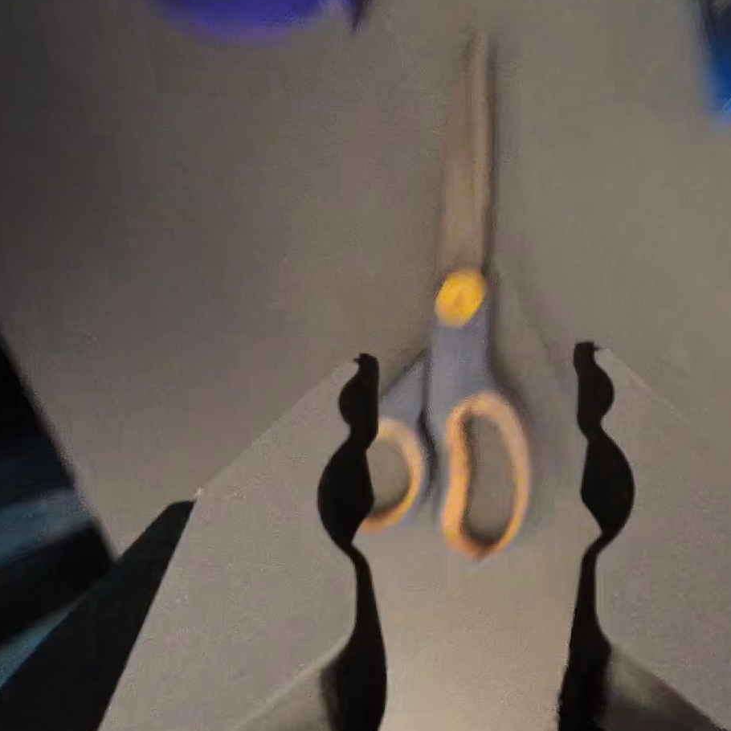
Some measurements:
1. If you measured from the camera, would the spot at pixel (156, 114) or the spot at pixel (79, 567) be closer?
the spot at pixel (156, 114)
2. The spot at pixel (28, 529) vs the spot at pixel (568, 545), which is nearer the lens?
the spot at pixel (568, 545)
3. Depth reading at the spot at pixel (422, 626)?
~27.0 cm
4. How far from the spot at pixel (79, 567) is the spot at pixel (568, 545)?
~68.8 cm
